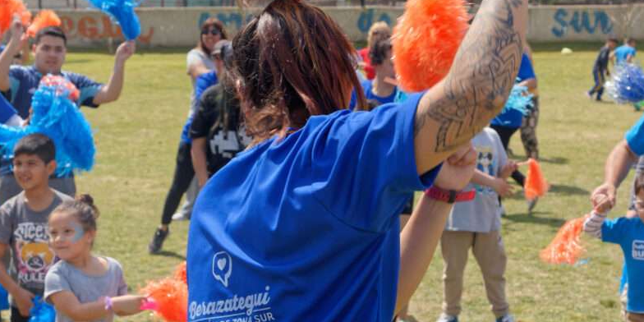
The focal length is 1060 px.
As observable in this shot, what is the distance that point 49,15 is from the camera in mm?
7940

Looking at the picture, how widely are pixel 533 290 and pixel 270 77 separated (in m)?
5.98

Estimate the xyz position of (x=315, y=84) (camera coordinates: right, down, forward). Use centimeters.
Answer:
(-1, -15, 204)

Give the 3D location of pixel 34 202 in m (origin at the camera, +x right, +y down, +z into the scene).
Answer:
(-1.42, 0.21, 5.21)

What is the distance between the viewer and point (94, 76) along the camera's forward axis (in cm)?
2471

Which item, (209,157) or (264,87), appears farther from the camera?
(209,157)

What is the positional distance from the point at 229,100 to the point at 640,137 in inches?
133

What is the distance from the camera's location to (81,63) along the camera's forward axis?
28856 mm

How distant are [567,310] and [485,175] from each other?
6.12 ft

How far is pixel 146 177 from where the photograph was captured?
1271 cm

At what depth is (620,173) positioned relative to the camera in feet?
17.4

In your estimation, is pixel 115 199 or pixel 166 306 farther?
pixel 115 199

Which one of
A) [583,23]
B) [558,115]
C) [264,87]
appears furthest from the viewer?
[583,23]

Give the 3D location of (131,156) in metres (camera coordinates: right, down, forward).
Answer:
(-2.59, -0.06, 14.35)

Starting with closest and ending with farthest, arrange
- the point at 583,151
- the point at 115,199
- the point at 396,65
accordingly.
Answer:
1. the point at 396,65
2. the point at 115,199
3. the point at 583,151

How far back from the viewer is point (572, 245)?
5254 mm

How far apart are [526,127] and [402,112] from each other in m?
10.6

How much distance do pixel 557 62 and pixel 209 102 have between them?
2324 cm

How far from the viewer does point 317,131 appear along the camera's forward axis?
6.12ft

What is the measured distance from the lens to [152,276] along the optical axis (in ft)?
26.2

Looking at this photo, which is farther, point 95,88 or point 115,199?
point 115,199

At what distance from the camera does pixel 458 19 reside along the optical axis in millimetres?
2448

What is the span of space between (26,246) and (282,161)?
3512mm
